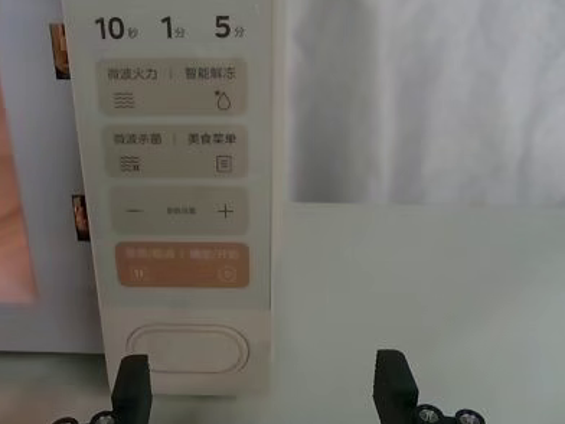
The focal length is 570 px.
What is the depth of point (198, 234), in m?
0.242
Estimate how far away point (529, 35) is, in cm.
52.6
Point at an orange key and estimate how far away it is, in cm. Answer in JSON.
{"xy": [182, 263], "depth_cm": 24.8}
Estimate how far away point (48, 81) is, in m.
0.220
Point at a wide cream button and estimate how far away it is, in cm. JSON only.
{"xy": [188, 349], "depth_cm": 26.7}
